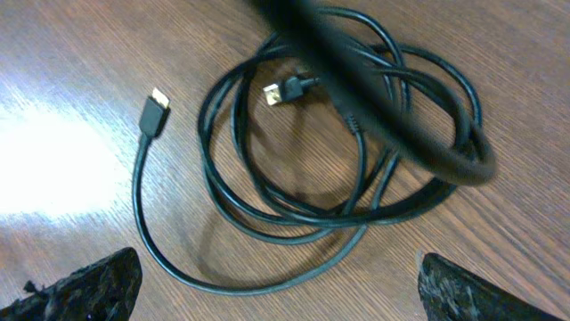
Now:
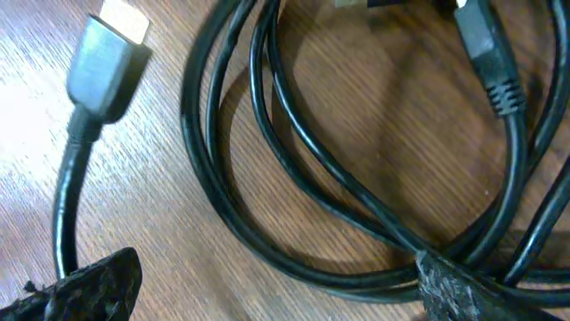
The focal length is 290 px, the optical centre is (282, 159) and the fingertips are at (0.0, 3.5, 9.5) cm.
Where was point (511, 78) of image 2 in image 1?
[353, 115]
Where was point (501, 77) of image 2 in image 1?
[349, 114]
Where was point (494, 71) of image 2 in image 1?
[345, 111]
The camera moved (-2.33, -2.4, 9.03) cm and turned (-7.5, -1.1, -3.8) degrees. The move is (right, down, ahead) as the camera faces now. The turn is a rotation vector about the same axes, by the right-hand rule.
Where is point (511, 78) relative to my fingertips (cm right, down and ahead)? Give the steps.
In image 1: (353, 115)
Lens distortion: small
Without the rotation = (353, 115) rotated by (7.5, 1.1, 3.8) degrees = (365, 80)
Disparity in x = 365 − 511 = -146 px
Pixels from centre = 365 − 282 = 83 px
Depth = (focal length × move right − pixels from centre × move ahead) / disparity = (290 × (-2.33) − 83 × 9.03) / (-146) = (-675.7 − 749.49) / (-146) = -1425.19 / (-146) = 9.8 cm
Right of the camera = (x − centre x) × depth / focal length = (511 − 282) × 9.8 / 290 = 7.7 cm
Down from the camera = (y − centre y) × depth / focal length = (78 − 159) × 9.8 / 290 = -2.7 cm
Offset = (right, down, depth) − fingertips = (7.7, -2.7, 9.8) − (0.0, 3.5, 9.5) = (7.7, -6.2, 0.3) cm
Between the fingers? no
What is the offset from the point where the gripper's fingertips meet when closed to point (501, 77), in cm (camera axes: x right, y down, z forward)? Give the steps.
In image 1: (349, 114)
Lens distortion: small
Without the rotation = (349, 114) rotated by (7.5, 1.1, 3.8) degrees = (361, 79)
Disparity in x = 361 − 501 = -140 px
Pixels from centre = 361 − 282 = 79 px
Depth = (focal length × move right − pixels from centre × move ahead) / disparity = (290 × (-2.33) − 79 × 9.03) / (-140) = (-675.7 − 713.37) / (-140) = -1389.07 / (-140) = 9.9 cm
Right of the camera = (x − centre x) × depth / focal length = (501 − 282) × 9.9 / 290 = 7.5 cm
Down from the camera = (y − centre y) × depth / focal length = (77 − 159) × 9.9 / 290 = -2.8 cm
Offset = (right, down, depth) − fingertips = (7.5, -2.8, 9.9) − (0.0, 3.5, 9.5) = (7.5, -6.3, 0.4) cm
Between the fingers? no
